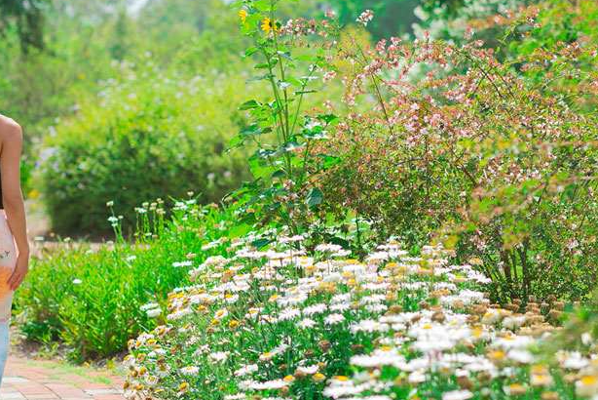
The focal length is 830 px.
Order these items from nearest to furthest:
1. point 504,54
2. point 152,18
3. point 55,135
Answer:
point 504,54
point 55,135
point 152,18

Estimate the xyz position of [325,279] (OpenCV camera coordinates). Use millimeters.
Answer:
(121, 359, 3720)

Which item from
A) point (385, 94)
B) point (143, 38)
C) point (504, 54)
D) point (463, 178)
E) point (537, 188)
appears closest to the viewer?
point (537, 188)

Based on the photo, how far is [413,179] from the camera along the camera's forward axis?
4.96m

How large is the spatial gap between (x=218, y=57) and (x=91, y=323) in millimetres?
14630

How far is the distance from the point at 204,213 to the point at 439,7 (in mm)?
10564

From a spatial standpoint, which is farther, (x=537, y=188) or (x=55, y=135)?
(x=55, y=135)

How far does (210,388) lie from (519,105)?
2541 millimetres

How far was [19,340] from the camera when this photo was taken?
21.1ft

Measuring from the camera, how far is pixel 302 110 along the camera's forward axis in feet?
42.5

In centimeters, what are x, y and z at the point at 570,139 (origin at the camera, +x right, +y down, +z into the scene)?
(147, -33, 454)

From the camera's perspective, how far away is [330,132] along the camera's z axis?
538 centimetres

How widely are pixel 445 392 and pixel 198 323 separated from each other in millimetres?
1623

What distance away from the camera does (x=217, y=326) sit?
13.0 ft

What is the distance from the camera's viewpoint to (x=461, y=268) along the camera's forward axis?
4151 millimetres

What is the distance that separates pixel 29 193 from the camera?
13.5 metres

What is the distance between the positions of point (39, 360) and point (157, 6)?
42130 mm

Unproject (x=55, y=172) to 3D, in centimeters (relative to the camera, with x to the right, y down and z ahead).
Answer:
(-350, -40, 1180)

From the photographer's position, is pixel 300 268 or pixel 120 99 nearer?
pixel 300 268

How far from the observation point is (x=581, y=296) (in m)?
4.72

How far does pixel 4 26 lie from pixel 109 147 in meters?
12.3

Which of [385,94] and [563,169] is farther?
[385,94]

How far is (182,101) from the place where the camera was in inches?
501
